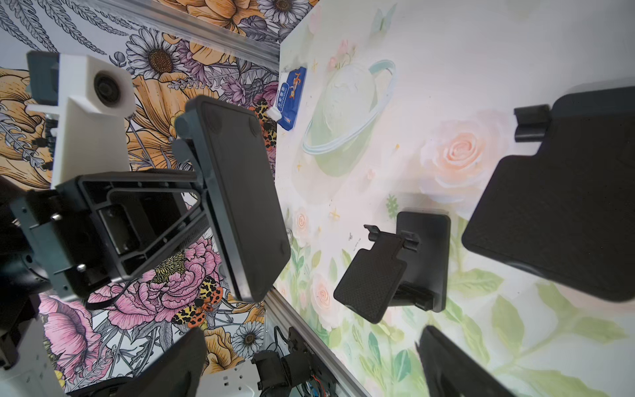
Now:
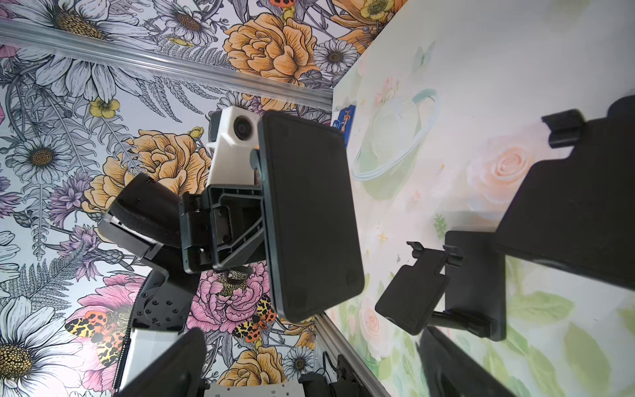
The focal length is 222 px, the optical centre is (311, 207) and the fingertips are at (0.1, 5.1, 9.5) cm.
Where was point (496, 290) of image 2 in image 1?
[440, 268]
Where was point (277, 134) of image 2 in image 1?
[213, 125]
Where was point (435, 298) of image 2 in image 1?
[394, 285]
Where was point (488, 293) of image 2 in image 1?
[433, 270]
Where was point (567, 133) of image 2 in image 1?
[533, 128]
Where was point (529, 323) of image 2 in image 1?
[465, 295]
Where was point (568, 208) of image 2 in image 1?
[535, 210]
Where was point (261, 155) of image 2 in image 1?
[199, 151]
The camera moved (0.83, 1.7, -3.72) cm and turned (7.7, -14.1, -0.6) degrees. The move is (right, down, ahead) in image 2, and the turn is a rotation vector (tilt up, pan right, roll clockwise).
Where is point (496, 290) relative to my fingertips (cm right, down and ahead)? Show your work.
In image 1: (440, 268)
Lens distortion: small
Without the rotation = (440, 268) rotated by (-7.7, 14.1, 0.6) degrees = (537, 321)
Shift in x = 537 − 496 = 41 px
Pixels from centre = 537 − 311 = 226 px
Depth = (focal length × move right − pixels from centre × move ahead) ÷ shift = (222 × 0.83 − 226 × (-3.72)) ÷ 41 = (184.26 − (-840.72)) ÷ 41 = 1024.98 ÷ 41 = 25.0 cm
Right of the camera ≈ 20.9 cm
Down from the camera ≈ 8.7 cm
Offset = (right, down, depth) − fingertips = (20.9, 8.7, 25.0) − (0.1, 5.1, 9.5) = (20.8, 3.6, 15.5) cm
Would the fingertips close on that exact spot? no
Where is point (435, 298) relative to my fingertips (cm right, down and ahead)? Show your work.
In image 1: (394, 285)
Lens distortion: small
Without the rotation = (394, 285) rotated by (-7.7, 14.1, 0.6) degrees = (471, 336)
Shift in y = 336 − 298 = 38 px
Pixels from centre = 336 − 207 = 129 px
Depth = (focal length × move down − pixels from centre × move ahead) ÷ shift = (222 × 1.7 − 129 × (-3.72)) ÷ 38 = (377.4 − (-479.88)) ÷ 38 = 857.28 ÷ 38 = 22.6 cm
Right of the camera ≈ 12.6 cm
Down from the camera ≈ 8.6 cm
Offset = (right, down, depth) − fingertips = (12.6, 8.6, 22.6) − (0.1, 5.1, 9.5) = (12.5, 3.5, 13.1) cm
Would the fingertips close on that exact spot? no
